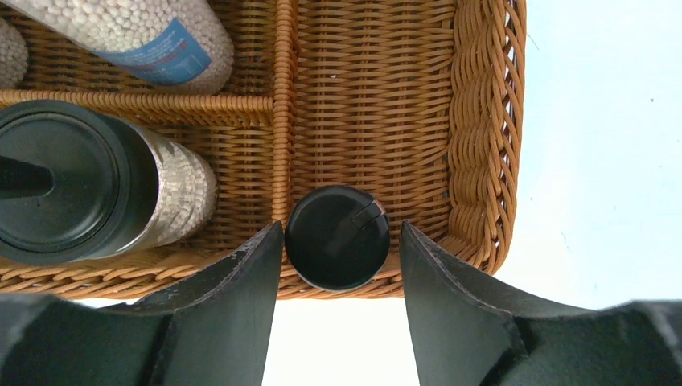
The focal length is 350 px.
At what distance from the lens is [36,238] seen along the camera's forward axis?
0.126 m

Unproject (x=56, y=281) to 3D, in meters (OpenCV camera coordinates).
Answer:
(-0.154, 0.047, 0.184)

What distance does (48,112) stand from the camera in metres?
0.127

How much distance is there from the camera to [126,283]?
18.4cm

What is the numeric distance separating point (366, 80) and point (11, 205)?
196mm

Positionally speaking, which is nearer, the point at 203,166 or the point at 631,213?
the point at 203,166

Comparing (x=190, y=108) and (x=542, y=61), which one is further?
(x=542, y=61)

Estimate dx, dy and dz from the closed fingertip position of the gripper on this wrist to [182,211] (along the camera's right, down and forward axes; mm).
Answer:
(-84, -7, 33)

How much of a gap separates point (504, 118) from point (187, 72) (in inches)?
6.86

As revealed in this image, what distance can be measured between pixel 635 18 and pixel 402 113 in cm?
18.8

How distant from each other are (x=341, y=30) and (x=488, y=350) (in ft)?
0.745

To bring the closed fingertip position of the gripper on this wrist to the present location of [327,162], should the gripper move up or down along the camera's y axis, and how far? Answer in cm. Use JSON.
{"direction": "up", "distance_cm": 3.8}

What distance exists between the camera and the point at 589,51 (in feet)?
0.822

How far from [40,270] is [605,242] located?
0.361 meters

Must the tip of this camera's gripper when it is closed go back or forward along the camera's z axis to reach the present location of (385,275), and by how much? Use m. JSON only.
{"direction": "forward", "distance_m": 0.036}

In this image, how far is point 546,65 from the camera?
250mm

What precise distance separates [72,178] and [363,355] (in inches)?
8.18

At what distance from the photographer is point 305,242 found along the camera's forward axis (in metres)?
0.132

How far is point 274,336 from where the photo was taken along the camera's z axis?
0.247m

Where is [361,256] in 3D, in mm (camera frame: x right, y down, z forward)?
(7, 24, 131)

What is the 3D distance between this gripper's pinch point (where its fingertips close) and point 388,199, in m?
0.094

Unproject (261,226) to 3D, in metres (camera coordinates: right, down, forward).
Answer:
(-0.057, 0.023, 0.239)

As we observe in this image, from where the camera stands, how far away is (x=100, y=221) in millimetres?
128

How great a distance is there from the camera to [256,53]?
0.777ft
